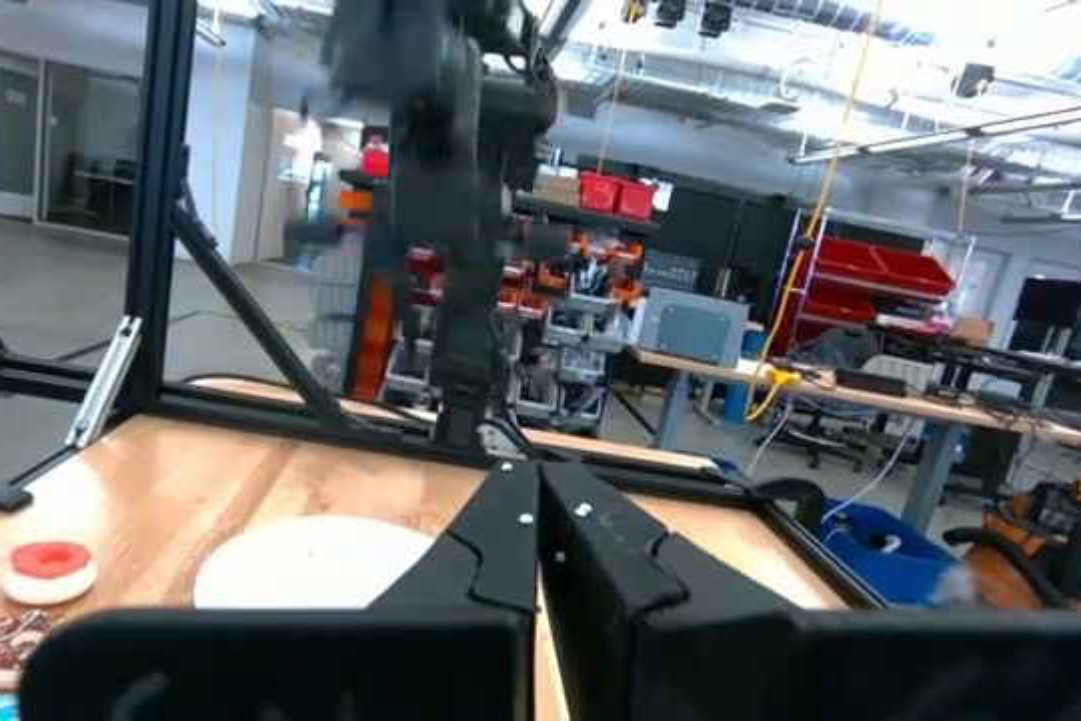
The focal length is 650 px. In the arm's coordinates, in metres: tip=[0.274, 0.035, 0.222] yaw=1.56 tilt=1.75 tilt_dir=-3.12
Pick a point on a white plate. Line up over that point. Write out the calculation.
White plate: at (315, 561)
Where the gripper would land: below the image
Gap right in the image ≈ -0.093 m
Gap up in the image ≈ 0.316 m
Image right, in the arm's axes = (cos(yaw), sin(yaw)) = (cos(1.56), sin(1.56)) = (0.011, 1.000)
Image up, in the arm's axes = (-sin(yaw), cos(yaw)) = (-1.000, 0.011)
Move = gap right × image right + gap up × image up = -0.093 × (0.011, 1.000) + 0.316 × (-1.000, 0.011) = (-0.317, -0.090) m
New position = tip + move = (0.274, 0.035) + (-0.317, -0.090) = (-0.043, -0.055) m
Distance to move = √((-0.317)² + (-0.090)²) = 0.330 m
Lined up already (within 0.02 m)? 0.330 ≥ 0.02, so no
